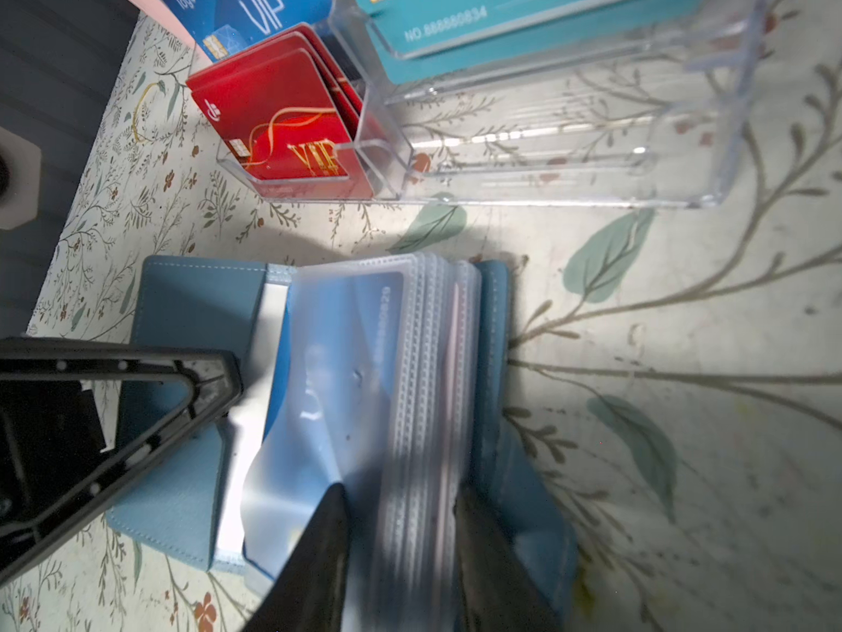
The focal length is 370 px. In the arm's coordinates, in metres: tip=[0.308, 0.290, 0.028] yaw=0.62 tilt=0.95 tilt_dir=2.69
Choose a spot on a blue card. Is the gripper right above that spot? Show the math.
Blue card: pixel (232, 11)
Going straight down, the gripper lands at: (400, 506)
Gap right in the image ≈ -0.052 m
Gap up in the image ≈ 0.161 m
Image right, in the arm's axes = (cos(yaw), sin(yaw)) = (cos(0.62), sin(0.62)) = (0.814, 0.581)
Image up, in the arm's axes = (-sin(yaw), cos(yaw)) = (-0.581, 0.814)
Move = gap right × image right + gap up × image up = -0.052 × (0.814, 0.581) + 0.161 × (-0.581, 0.814) = (-0.136, 0.101) m
Target = tip + move = (0.308, 0.290) + (-0.136, 0.101) = (0.172, 0.391) m
Length of the move = √((-0.136)² + 0.101²) = 0.169 m
Lined up (within 0.02 m)? 0.169 ≥ 0.02, so no
